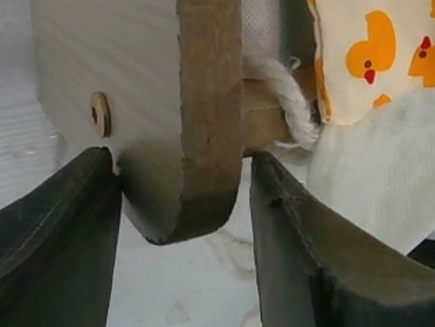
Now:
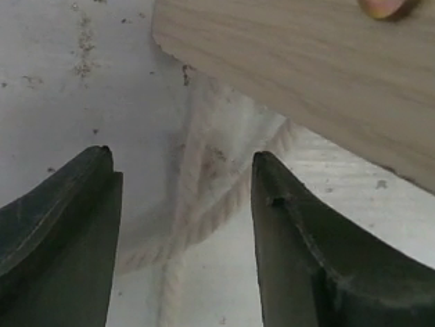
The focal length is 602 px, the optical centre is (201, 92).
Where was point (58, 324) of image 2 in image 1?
on the gripper
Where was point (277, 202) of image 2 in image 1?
on the gripper
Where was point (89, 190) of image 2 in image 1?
on the gripper
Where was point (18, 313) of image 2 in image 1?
on the gripper
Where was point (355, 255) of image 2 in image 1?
on the gripper
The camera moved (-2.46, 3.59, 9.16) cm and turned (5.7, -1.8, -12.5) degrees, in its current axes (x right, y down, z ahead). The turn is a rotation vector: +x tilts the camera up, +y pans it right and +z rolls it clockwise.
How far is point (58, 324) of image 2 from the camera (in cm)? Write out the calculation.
In image 1: it moves with the camera, so can't triangulate
Estimated depth ≈ 9.0 cm
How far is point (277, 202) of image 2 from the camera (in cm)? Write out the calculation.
In image 1: it moves with the camera, so can't triangulate
Estimated depth ≈ 10.4 cm
